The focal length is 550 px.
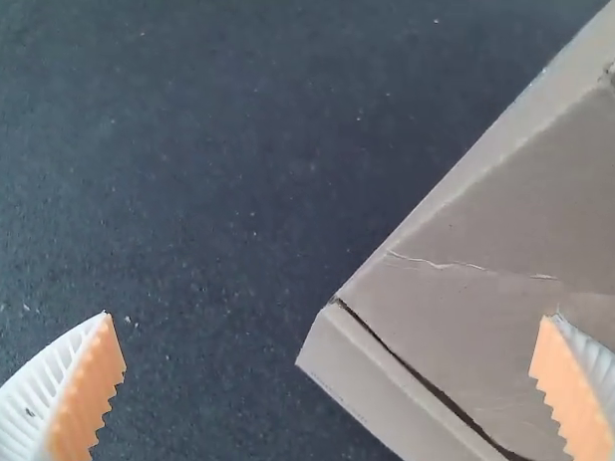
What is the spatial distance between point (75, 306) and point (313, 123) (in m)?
0.164

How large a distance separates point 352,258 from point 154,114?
0.136 meters

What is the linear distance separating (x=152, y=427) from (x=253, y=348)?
0.065 metres

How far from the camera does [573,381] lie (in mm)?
101

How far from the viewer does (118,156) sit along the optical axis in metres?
0.283

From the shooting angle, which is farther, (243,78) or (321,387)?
(243,78)

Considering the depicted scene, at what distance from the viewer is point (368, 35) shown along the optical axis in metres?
0.332

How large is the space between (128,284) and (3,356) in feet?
0.275

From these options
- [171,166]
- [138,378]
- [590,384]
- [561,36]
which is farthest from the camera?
[561,36]

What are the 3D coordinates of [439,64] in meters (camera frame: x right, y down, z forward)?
(0.084, -0.108, 0.332)

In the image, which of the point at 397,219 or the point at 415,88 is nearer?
the point at 397,219

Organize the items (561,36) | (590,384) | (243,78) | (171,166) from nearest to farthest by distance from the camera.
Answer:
(590,384) → (171,166) → (243,78) → (561,36)

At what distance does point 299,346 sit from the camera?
10.27 inches

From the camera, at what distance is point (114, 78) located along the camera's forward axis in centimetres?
30.0

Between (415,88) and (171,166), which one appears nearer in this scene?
(171,166)

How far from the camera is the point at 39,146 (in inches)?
10.97

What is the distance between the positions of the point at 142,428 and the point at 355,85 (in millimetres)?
226

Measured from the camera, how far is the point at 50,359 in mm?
106

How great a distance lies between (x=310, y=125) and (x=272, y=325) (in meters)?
0.113

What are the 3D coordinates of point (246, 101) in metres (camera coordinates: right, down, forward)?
(-0.035, -0.073, 0.304)

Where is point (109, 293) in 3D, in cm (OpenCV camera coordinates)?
(-10.0, 3.1, 25.8)

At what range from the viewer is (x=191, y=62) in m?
0.309

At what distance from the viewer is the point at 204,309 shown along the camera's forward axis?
26.2cm
